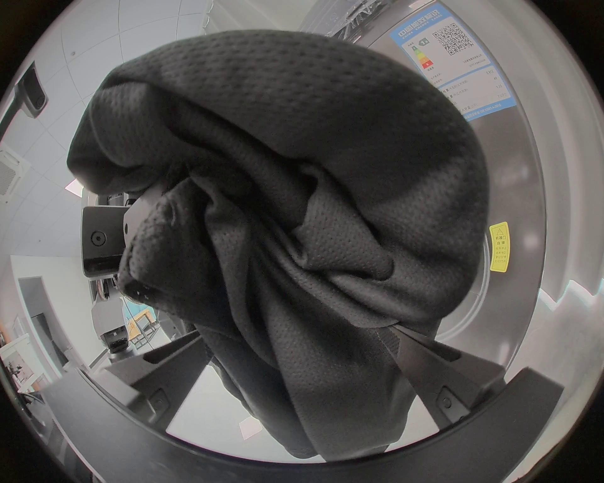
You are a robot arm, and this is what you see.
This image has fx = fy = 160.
**Question:** How far back from the lens is the spot at pixel (x=440, y=335)? Tell me briefly.
**Answer:** I'd estimate 19.6 cm.

